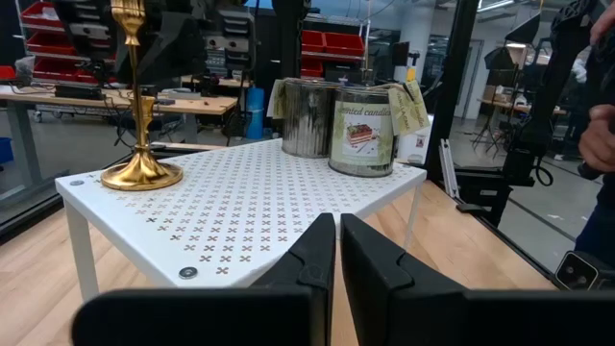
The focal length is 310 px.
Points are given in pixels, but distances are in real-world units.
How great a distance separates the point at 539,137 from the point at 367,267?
718 mm

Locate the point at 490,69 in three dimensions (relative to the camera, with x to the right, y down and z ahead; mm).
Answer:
(2007, -1184, 3431)

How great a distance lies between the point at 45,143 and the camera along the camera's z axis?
3.105 metres

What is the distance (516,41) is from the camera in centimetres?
306.9

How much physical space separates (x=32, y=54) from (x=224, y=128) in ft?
4.754

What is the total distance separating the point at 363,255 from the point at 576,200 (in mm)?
3711

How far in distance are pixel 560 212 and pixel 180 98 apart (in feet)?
10.237

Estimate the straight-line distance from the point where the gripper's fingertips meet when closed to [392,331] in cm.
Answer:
5.3

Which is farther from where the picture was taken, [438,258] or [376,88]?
[438,258]

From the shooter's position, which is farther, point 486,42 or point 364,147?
point 486,42

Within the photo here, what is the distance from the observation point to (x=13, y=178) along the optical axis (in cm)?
226.7

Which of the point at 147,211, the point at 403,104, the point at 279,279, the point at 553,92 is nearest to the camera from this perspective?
the point at 279,279

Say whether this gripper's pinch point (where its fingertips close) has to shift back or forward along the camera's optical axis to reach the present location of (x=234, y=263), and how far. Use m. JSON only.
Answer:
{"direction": "forward", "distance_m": 0.067}

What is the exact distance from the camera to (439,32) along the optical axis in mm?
3492

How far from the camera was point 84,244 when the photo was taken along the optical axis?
27.3 centimetres

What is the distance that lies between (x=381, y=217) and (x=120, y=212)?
1.433 feet

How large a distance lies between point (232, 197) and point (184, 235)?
0.066 metres

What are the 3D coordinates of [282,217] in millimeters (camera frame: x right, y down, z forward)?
(-21, 31, 234)

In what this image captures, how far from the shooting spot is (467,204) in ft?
2.075

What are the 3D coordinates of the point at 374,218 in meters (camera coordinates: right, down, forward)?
(0.115, 0.076, 0.556)

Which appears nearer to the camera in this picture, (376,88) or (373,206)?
(373,206)

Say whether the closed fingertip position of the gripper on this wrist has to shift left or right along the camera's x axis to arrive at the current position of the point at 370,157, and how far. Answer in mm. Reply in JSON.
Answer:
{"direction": "right", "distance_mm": 54}

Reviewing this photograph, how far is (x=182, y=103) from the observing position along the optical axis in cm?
200.2

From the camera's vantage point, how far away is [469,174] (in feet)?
2.136

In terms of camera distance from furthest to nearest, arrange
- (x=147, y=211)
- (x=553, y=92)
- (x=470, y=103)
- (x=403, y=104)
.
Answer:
(x=470, y=103)
(x=553, y=92)
(x=403, y=104)
(x=147, y=211)

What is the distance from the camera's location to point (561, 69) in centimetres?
57.9

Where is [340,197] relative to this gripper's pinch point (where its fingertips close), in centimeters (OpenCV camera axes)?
(1.7, 0.0, 17.0)
